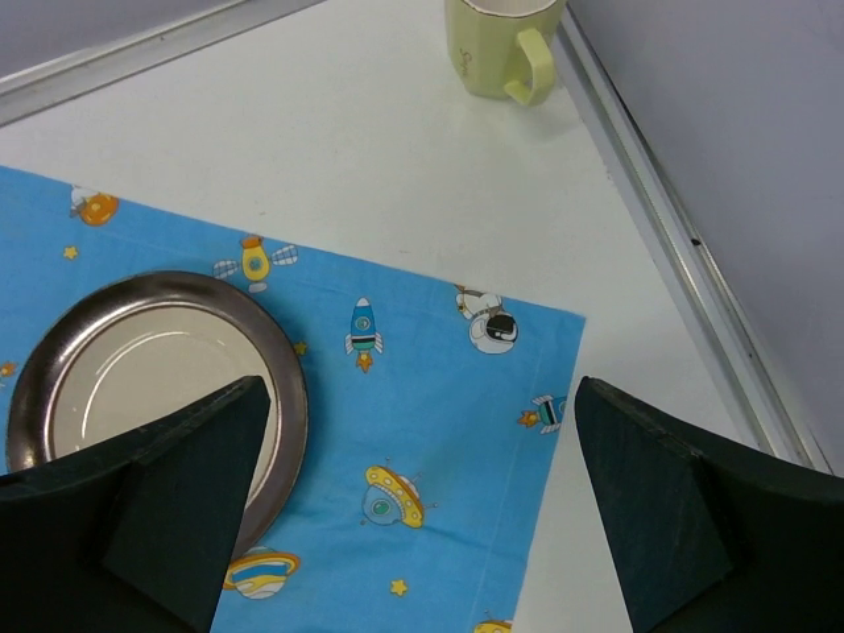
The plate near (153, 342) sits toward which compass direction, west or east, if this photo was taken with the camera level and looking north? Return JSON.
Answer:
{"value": "west"}
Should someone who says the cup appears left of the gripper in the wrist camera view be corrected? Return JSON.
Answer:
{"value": "yes"}
